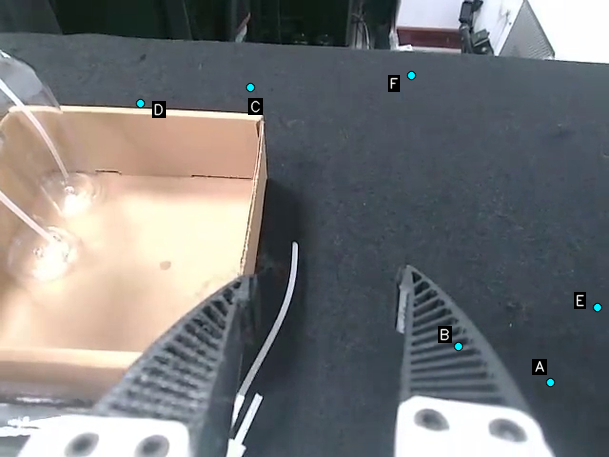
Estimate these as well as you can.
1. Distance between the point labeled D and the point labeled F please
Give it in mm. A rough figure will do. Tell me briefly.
Straight line: 268 mm.
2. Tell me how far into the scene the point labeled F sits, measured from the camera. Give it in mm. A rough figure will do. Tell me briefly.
I'd say 438 mm.
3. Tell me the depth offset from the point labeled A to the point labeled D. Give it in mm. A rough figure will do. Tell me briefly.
by 157 mm
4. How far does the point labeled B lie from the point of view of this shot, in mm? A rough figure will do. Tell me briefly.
Roughly 97 mm from the viewpoint.
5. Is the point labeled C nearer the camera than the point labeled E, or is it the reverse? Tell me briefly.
The point labeled E, by the look of it.
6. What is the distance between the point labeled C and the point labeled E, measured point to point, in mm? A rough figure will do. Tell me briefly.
Looks like 341 mm.
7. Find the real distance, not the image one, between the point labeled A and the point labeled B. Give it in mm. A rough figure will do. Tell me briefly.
Somewhere around 207 mm.
